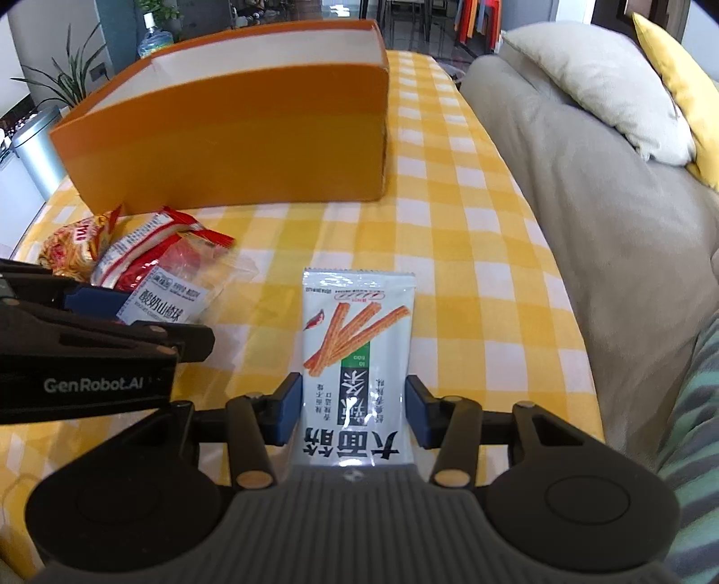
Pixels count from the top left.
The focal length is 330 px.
Q: How much more depth does point column 340, row 80 have than the stick pack seen at column 355, row 346? (Unit: inches) No need to be exact.
A: 1 inch.
Q: Need to know if point column 368, row 261 is further from the camera than point column 472, row 434.
1) Yes
2) No
A: 1)
Q: Distance from point column 368, row 261 to the stick pack seen at column 355, row 346?
1) 4 inches
2) 19 inches
3) 11 inches
4) 6 inches
A: 1)
Q: How far is point column 266, row 52 from me, looking through this camera?
1) 6 inches
2) 12 inches
3) 26 inches
4) 3 inches
A: 2)
